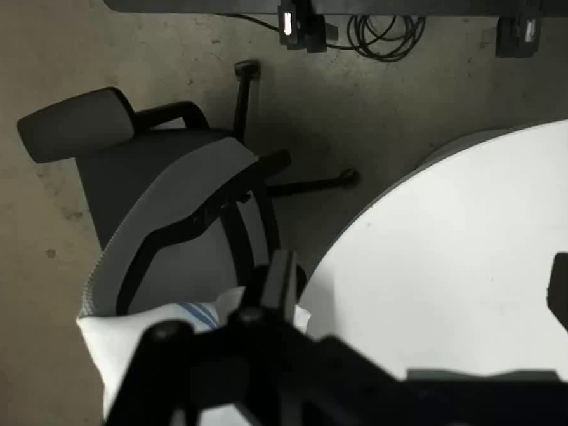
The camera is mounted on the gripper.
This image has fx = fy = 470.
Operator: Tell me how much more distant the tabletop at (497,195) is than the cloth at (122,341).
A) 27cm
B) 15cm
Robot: B) 15cm
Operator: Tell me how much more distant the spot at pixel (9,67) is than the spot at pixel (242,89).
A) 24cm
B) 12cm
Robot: A) 24cm
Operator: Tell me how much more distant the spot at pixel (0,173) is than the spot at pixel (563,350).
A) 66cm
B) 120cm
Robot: B) 120cm
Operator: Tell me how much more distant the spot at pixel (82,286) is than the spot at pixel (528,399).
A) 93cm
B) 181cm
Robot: B) 181cm
